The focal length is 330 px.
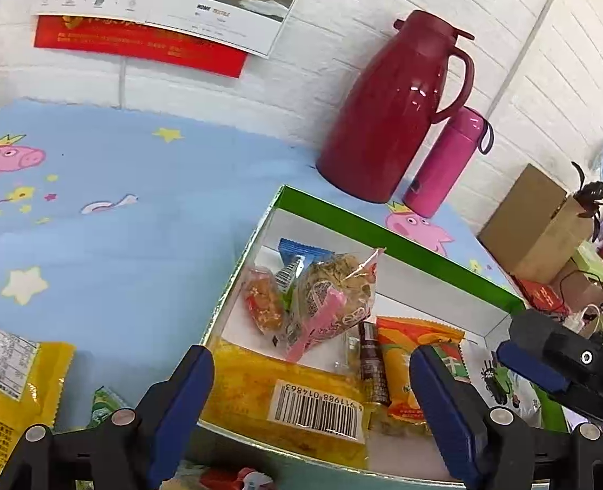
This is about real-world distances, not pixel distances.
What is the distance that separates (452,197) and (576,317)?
1.377 feet

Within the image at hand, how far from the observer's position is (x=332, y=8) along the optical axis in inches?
16.16

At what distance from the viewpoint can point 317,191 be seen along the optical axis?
454 mm

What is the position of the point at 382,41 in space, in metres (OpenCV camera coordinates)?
(0.127, -0.331, 0.456)

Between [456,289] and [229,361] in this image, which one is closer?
[229,361]

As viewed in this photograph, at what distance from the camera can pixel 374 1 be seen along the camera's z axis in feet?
1.336

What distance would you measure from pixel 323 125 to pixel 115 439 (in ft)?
1.809

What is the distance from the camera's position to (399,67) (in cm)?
39.7

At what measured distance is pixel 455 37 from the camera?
0.367 meters

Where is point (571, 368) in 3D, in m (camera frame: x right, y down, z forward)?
(0.112, 0.050, 0.097)

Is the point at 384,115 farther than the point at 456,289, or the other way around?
the point at 384,115

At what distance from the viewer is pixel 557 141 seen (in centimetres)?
63.4

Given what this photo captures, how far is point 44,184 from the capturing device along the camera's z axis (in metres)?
0.262

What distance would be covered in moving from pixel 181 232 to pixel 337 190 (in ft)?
0.862

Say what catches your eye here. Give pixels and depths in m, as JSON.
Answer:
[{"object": "cloth", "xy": [139, 260], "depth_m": 0.244}, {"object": "blue cartoon tablecloth", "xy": [105, 229], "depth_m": 0.254}]

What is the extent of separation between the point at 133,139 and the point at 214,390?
1.194 ft

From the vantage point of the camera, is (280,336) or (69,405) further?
(280,336)

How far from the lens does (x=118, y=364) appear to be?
174mm
